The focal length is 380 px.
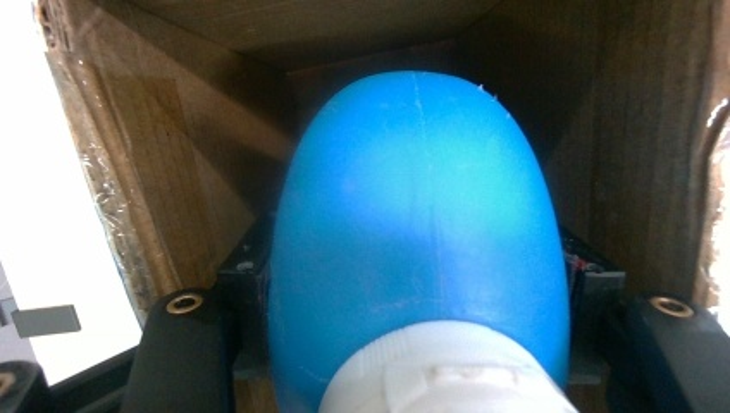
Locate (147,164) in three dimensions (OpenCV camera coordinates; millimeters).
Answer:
(-41, -8, 70)

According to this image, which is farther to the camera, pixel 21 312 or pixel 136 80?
pixel 21 312

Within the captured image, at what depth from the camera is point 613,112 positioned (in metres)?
0.09

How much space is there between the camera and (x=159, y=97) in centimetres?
7.6

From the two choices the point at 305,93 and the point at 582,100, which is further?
the point at 305,93

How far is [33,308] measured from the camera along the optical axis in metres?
0.27

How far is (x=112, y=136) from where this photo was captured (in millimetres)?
61

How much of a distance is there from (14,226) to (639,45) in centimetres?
34.9

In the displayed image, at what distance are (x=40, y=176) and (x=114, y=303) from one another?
0.10 m

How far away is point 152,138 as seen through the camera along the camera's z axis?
7.3cm

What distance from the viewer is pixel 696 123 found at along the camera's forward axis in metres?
0.06

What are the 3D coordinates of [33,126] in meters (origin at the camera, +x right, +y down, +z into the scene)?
(-0.213, -0.052, 0.239)

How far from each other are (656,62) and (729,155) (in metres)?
0.02

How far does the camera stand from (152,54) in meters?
0.07

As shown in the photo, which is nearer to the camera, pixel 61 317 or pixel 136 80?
pixel 136 80

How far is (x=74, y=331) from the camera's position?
273mm

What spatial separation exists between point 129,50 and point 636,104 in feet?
0.33
